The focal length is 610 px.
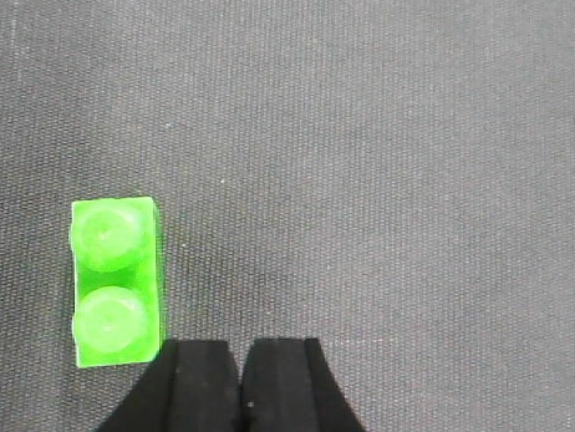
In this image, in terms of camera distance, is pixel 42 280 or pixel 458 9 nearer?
pixel 42 280

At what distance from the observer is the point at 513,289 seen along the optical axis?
27.4 centimetres

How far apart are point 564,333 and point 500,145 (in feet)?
0.276

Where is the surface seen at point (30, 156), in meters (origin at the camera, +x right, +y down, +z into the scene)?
(-0.109, -0.025, 0.252)

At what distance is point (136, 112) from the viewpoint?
0.260 m

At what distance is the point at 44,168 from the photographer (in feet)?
0.828

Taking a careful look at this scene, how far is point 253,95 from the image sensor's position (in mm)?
267

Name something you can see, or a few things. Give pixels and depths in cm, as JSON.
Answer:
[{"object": "bright green two-stud brick", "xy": [116, 284], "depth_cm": 21.0}, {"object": "belt", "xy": [443, 121], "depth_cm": 27.9}]

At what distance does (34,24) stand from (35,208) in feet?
0.266

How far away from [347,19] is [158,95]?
0.091 meters

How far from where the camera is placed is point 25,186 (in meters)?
0.251

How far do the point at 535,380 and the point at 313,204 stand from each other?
118 millimetres

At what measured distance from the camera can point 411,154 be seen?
0.900 feet

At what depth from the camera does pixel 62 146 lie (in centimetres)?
25.4

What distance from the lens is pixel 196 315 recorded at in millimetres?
254

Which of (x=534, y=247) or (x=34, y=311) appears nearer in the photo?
(x=34, y=311)

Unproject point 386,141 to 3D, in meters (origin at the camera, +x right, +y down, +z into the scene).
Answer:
(0.043, -0.033, 0.273)

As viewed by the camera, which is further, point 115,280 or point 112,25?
point 112,25
